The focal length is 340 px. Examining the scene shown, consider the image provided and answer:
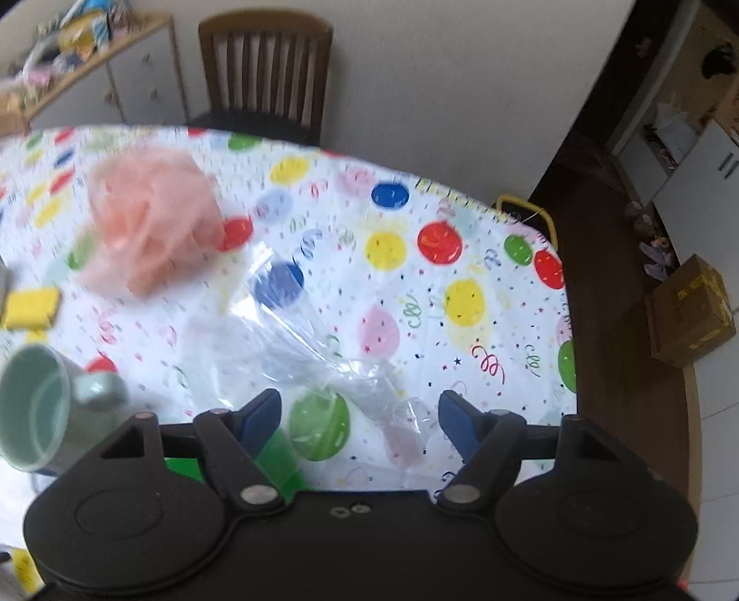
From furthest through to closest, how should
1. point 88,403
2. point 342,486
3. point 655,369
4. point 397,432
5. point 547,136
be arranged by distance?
point 655,369 → point 547,136 → point 397,432 → point 342,486 → point 88,403

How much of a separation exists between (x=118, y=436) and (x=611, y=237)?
2.11 meters

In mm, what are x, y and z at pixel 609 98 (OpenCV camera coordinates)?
(1846, -1615, 1667)

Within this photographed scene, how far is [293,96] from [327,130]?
179 mm

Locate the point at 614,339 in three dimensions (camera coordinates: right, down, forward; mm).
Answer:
(1096, 105, 1199)

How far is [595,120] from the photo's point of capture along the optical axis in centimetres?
188.0

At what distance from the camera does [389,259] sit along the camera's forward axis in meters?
0.30

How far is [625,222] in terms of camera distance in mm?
1631

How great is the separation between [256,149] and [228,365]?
0.25 meters

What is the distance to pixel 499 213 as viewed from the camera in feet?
1.13

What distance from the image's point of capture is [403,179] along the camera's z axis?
1.147 feet

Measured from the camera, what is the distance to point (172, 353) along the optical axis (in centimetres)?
23.6

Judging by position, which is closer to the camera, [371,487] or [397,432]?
[371,487]

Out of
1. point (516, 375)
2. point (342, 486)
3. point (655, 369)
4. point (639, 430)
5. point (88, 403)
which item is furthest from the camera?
point (655, 369)

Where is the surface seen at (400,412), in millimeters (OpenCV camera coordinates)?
(27, 69, 238)

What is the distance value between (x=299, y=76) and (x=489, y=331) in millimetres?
895

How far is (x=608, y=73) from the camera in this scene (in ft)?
4.93

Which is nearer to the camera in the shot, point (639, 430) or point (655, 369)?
point (639, 430)

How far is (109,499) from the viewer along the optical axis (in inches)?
1.74

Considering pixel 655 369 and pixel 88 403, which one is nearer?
pixel 88 403

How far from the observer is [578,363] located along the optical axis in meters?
1.12

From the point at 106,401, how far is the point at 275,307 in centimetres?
14.7

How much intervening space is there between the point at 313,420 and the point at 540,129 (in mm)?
1045
